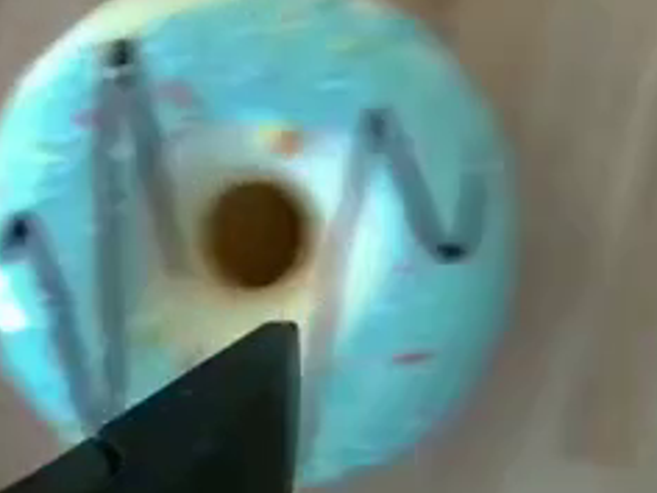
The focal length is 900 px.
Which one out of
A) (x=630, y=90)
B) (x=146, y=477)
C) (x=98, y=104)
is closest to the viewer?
(x=146, y=477)

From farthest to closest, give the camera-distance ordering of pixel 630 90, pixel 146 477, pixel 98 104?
pixel 630 90 > pixel 98 104 > pixel 146 477

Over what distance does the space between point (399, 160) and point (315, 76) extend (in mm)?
18

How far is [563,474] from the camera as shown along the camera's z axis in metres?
0.186

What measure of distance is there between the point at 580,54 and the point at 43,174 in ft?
0.334

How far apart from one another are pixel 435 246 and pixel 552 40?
0.057m

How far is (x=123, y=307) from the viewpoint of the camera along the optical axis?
140mm

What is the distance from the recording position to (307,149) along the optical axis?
0.452 ft

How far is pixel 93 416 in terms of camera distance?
5.52 inches

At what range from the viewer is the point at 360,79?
0.444 feet

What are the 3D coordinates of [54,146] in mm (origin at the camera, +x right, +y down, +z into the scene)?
(-39, -15, 135)

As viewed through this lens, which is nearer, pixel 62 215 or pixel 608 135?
pixel 62 215

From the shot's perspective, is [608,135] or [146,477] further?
[608,135]

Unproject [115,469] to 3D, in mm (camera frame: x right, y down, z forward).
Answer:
(-16, 17, 72)

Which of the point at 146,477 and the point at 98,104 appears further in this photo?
the point at 98,104

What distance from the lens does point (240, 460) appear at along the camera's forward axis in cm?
8.4

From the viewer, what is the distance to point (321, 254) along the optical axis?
0.142m

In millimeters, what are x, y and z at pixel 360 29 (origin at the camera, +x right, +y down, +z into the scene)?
(5, -33, 135)

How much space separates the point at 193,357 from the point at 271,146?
0.114 feet

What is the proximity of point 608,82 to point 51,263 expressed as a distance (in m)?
0.109

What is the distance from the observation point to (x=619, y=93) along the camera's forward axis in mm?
175

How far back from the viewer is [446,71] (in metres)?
0.140

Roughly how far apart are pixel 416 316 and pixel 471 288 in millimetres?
11
